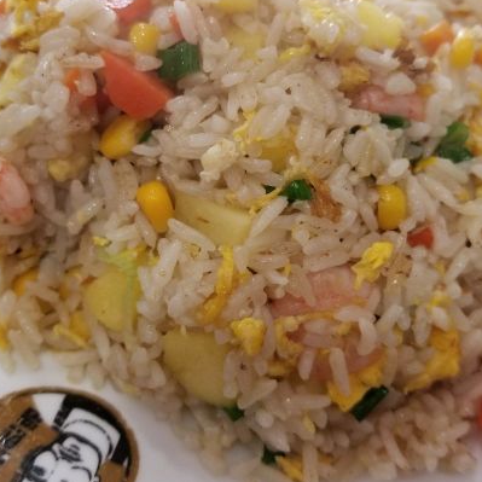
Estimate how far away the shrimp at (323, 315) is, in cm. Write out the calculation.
Opposite edges: (329, 268), (329, 377)
Actual size ≈ 2.5 cm
Size in the image = 377 − 268 = 109 px
Focal length ≈ 630 px
Distance from the camera = focal length × actual size / size in the image = 630 × 2.5 / 109 = 14.4 cm
